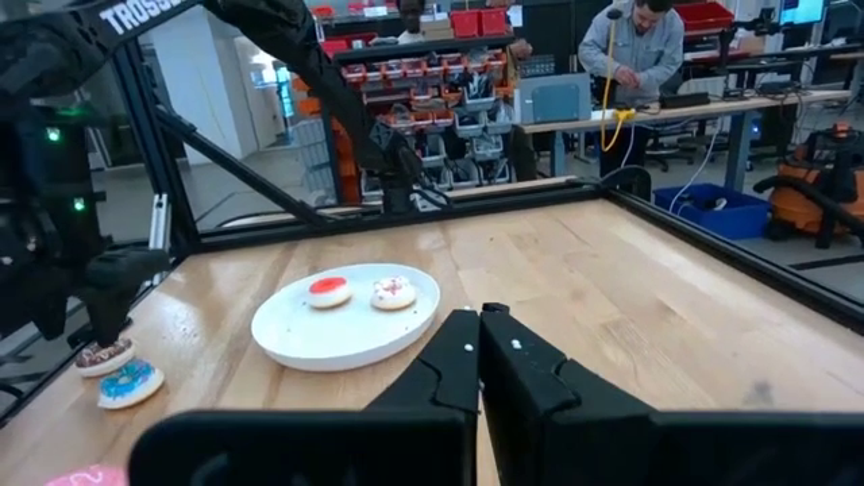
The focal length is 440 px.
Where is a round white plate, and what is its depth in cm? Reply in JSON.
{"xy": [331, 339], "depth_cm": 43.4}
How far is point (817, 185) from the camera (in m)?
2.271
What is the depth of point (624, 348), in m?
0.378
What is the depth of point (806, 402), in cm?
29.9
